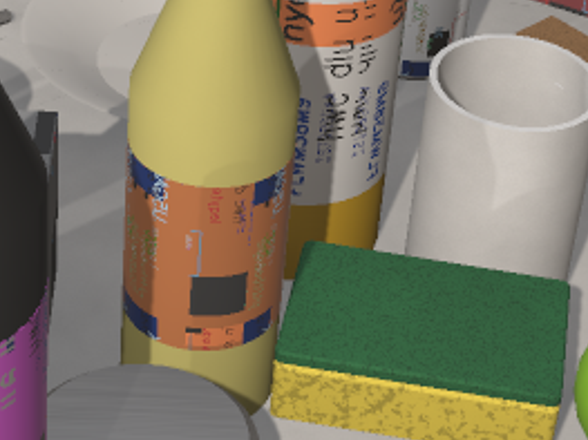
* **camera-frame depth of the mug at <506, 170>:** 74.2 cm
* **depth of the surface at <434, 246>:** 78.0 cm
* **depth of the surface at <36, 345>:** 56.2 cm
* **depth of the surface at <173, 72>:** 64.8 cm
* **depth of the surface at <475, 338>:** 73.5 cm
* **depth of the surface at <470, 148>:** 74.2 cm
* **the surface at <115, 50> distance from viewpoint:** 93.1 cm
